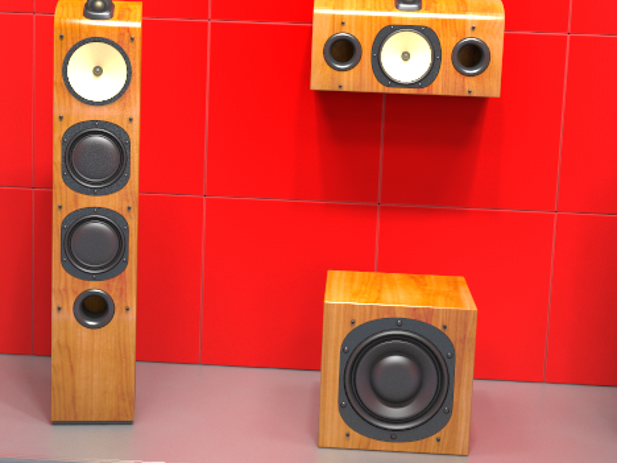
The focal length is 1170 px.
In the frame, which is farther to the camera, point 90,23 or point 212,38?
point 212,38

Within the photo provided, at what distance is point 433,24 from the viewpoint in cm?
301

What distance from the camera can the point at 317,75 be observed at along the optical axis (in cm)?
304

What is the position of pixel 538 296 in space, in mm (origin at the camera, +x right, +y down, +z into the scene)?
(657, 184, 3360)

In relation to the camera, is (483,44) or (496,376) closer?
(483,44)

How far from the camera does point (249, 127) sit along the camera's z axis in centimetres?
331

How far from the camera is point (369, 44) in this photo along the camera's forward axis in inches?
119

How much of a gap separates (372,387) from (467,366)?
23 centimetres

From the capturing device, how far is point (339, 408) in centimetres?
280

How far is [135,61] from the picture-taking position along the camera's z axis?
108 inches

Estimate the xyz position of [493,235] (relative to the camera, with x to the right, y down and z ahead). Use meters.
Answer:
(0.53, 0.01, 3.33)

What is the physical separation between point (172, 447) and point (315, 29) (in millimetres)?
1117

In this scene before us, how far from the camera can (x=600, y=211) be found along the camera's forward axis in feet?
10.9

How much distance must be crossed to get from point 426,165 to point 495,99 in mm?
265

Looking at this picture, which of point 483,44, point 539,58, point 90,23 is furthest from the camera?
point 539,58

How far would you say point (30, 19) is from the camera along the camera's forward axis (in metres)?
3.28

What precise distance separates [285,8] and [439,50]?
49 centimetres

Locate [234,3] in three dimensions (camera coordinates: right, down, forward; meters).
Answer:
(-0.21, -0.64, 3.25)

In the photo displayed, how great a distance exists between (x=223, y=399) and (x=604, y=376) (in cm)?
111

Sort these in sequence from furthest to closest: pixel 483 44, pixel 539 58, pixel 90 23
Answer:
pixel 539 58, pixel 483 44, pixel 90 23

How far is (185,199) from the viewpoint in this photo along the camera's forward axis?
3351mm

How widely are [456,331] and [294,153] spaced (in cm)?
82
